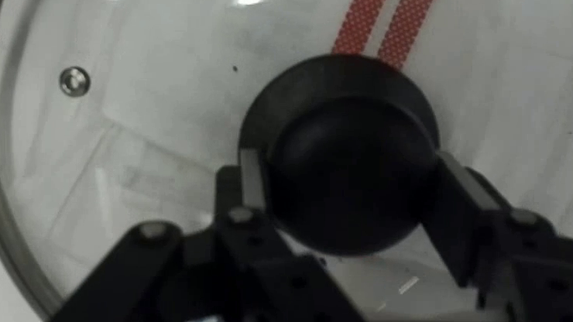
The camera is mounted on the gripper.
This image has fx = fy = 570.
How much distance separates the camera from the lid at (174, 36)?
Approximately 8.0 inches

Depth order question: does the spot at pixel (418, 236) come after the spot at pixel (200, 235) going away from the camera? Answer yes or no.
Yes

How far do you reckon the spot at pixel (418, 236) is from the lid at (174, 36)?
Approximately 4.7 inches

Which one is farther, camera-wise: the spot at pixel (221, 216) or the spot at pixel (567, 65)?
The spot at pixel (567, 65)

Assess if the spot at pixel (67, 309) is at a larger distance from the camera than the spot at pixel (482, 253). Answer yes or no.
No

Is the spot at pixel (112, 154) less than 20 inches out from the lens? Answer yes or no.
Yes

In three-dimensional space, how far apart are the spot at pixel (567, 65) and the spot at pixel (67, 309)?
Approximately 7.7 inches

